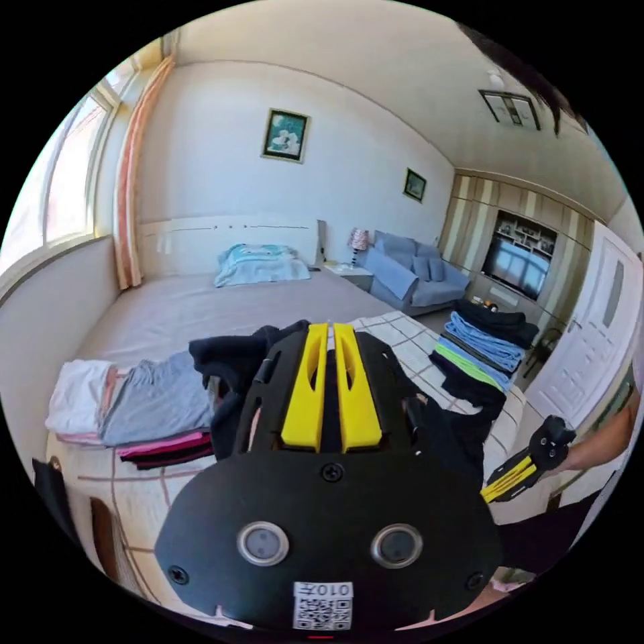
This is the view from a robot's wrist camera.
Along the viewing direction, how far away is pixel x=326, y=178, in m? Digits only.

1.56

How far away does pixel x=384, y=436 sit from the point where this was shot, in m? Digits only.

0.06

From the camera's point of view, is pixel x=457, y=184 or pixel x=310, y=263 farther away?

pixel x=457, y=184

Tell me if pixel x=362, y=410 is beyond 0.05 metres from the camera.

yes

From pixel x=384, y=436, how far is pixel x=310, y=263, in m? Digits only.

1.90

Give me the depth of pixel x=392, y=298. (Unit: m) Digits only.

1.87

